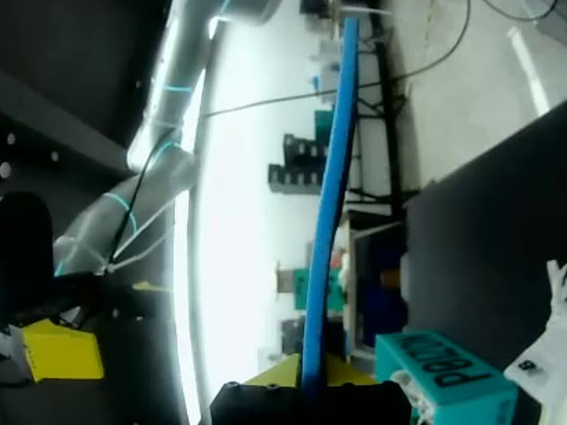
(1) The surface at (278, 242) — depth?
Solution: About 3.18 m.
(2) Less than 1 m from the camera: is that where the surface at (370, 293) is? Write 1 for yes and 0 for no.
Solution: 0
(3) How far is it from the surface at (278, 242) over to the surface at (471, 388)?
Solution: I get 2.89 m.
